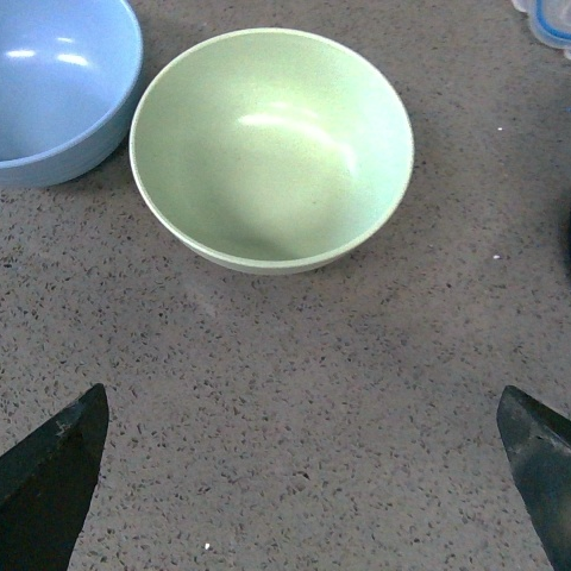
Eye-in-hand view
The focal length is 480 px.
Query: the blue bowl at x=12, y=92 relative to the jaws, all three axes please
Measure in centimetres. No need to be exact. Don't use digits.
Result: Left sixteen centimetres, up three centimetres, forward twenty-three centimetres.
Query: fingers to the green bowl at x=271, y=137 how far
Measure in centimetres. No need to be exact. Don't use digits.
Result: Twenty-one centimetres.
